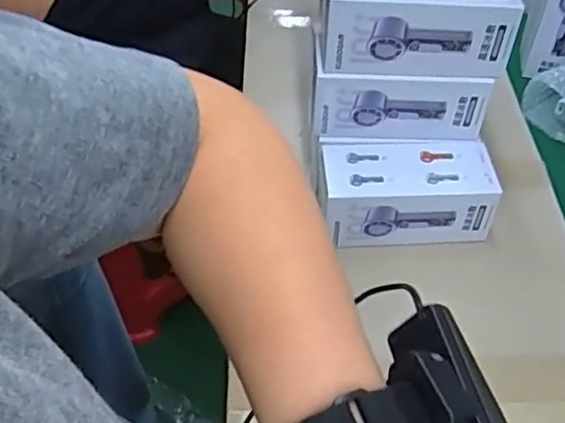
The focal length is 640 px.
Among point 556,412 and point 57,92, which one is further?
point 556,412

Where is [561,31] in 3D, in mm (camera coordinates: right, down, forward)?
(348, -226, 771)

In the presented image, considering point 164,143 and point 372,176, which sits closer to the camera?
point 164,143

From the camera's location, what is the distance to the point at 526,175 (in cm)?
70.7

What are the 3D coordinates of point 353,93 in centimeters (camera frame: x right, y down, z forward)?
(6.5, -10.8, 58.3)

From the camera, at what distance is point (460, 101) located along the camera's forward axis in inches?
23.02

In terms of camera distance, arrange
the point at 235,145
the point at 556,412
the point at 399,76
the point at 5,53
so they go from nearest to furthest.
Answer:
the point at 5,53 < the point at 235,145 < the point at 556,412 < the point at 399,76

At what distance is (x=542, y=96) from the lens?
2.450 feet

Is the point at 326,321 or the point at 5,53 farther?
the point at 326,321

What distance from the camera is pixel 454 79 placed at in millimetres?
569

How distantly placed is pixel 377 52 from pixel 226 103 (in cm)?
29.0

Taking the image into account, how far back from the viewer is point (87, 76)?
0.769ft

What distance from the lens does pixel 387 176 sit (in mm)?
588

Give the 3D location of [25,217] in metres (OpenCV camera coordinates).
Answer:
(-0.083, 0.002, 0.219)

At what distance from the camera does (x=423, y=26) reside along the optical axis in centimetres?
53.4

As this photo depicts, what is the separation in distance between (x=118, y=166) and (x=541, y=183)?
579mm

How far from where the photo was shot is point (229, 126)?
28.8cm

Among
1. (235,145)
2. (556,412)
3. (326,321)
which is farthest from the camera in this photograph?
(556,412)

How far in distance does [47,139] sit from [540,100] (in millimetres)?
667

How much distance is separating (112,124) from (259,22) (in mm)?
728

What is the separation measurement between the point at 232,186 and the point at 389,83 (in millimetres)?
340

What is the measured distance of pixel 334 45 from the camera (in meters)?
0.549
